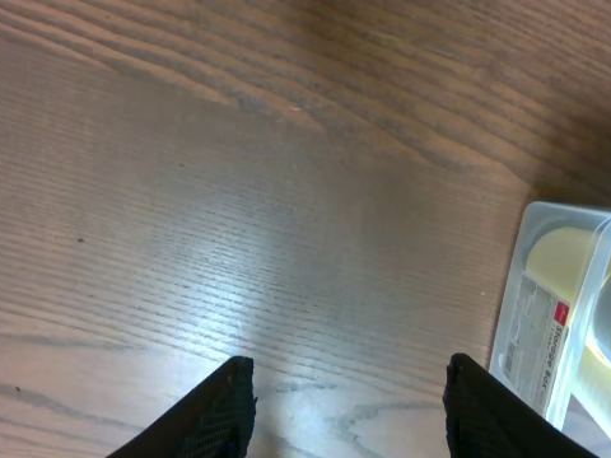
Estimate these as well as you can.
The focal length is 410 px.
Figure out the depth difference between pixel (531,194) and the closer pixel (577,262)
Measure in inches. Around 2.7 in.
How far apart are pixel (101,416) and pixel (428,339) in real space, point to point in inches? Around 9.9 in.
So how far away from us is pixel (320,332) in this picture in inches? Around 12.2 in.
Determine whether pixel (101,416) is located at a distance greater than 6 in from the camera. Reply YES or NO. YES.
Report the depth value at pixel (428,339). Measure in inches. Around 12.4 in.
depth of pixel (467,304)
Measure in inches. Around 12.1 in.
